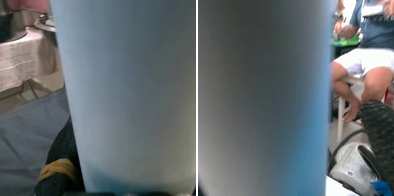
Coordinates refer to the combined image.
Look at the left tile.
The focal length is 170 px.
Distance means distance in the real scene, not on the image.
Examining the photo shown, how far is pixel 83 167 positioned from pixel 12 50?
0.657 m

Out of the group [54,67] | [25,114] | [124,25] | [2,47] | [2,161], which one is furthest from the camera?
[54,67]

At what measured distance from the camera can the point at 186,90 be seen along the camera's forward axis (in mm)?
42

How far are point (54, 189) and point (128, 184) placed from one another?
2.8cm

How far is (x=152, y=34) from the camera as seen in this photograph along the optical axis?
3.7cm

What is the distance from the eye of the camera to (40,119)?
0.332m

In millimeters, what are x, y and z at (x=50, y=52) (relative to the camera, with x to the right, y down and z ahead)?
(-204, -197, 720)

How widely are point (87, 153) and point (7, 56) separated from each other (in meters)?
0.660

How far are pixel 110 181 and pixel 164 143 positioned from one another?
2.8 centimetres

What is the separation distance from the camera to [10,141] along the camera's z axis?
281 millimetres

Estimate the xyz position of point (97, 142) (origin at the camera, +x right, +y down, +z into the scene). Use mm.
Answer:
(0, 15, 57)

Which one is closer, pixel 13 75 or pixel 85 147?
pixel 85 147

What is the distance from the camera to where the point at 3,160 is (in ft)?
0.820

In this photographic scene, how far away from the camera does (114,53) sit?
4.1 cm

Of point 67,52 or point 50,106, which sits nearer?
point 67,52

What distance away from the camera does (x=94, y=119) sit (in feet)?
0.175

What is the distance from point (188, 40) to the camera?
0.036 metres
